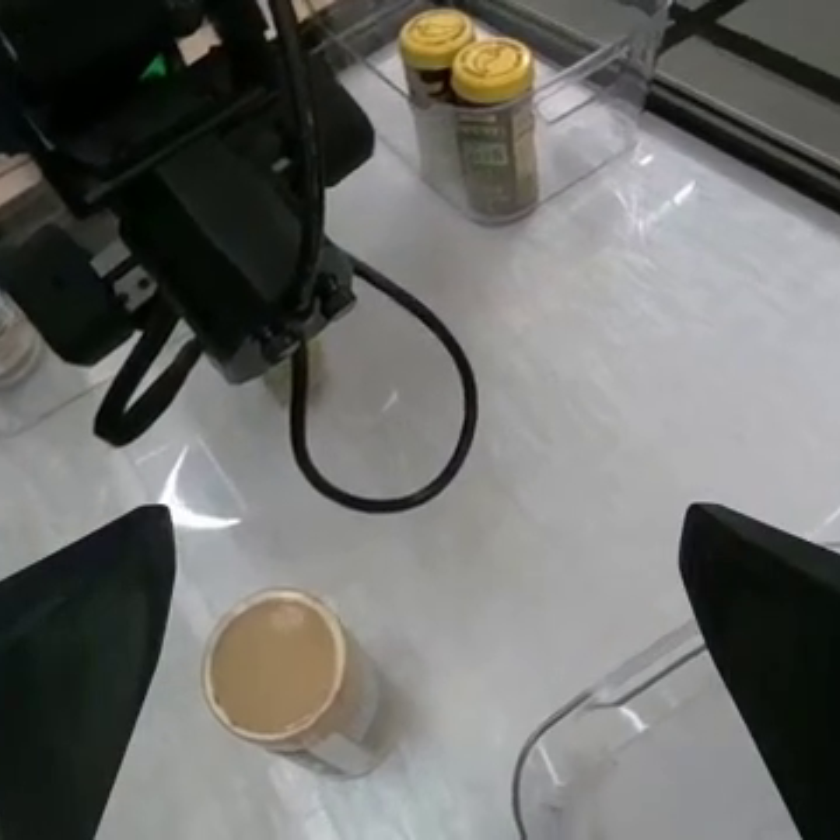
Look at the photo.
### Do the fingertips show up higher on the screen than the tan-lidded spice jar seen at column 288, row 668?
yes

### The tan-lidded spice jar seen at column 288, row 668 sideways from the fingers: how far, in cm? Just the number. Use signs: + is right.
-4.5

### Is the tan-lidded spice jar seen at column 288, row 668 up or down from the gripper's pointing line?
down

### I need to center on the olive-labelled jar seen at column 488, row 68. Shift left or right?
right

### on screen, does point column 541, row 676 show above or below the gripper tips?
below

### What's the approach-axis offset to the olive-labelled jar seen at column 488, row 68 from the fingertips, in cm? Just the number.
40.1

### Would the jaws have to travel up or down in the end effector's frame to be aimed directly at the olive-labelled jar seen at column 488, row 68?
up

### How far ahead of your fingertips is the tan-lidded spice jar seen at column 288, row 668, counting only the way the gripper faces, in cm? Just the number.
14.4

